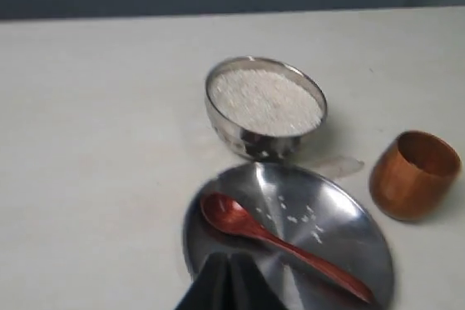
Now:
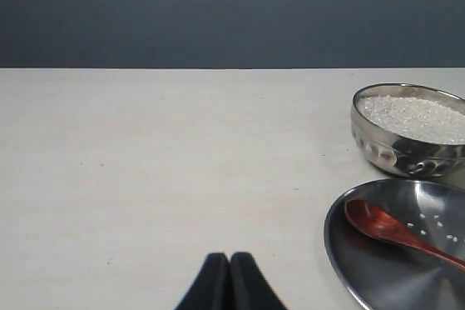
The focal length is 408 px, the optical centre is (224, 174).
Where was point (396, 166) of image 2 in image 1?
[247, 153]
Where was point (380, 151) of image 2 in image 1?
[231, 140]
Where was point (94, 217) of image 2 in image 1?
out of view
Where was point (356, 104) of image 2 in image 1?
[209, 89]
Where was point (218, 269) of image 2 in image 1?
on the gripper
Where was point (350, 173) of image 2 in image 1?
[208, 157]
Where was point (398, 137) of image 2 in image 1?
[244, 131]
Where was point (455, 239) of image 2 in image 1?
[294, 220]
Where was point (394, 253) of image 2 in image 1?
[243, 244]
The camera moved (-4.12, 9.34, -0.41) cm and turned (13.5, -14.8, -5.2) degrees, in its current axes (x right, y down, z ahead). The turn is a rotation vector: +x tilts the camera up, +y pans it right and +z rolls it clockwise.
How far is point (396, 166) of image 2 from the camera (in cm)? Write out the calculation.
Same point in image 1: (247, 153)
Lens distortion: small
Without the rotation = (247, 153) rotated by (-13.5, 14.8, 5.2) degrees = (356, 259)
Disparity in y = 259 − 166 = 93 px
Pixels from centre = 259 − 174 = 85 px
Depth = (focal length × move down − pixels from centre × move ahead) / disparity = (408 × 9.34 − 85 × (-0.41)) / 93 = (3810.72 − (-34.85)) / 93 = 3845.57 / 93 = 41.4 cm
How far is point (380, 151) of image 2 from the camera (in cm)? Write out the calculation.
Same point in image 1: (231, 140)
Lens distortion: small
Without the rotation = (231, 140) rotated by (-13.5, 14.8, 5.2) degrees = (339, 244)
Disparity in y = 244 − 151 = 93 px
Pixels from centre = 244 − 174 = 70 px
Depth = (focal length × move down − pixels from centre × move ahead) / disparity = (408 × 9.34 − 70 × (-0.41)) / 93 = (3810.72 − (-28.7)) / 93 = 3839.42 / 93 = 41.3 cm
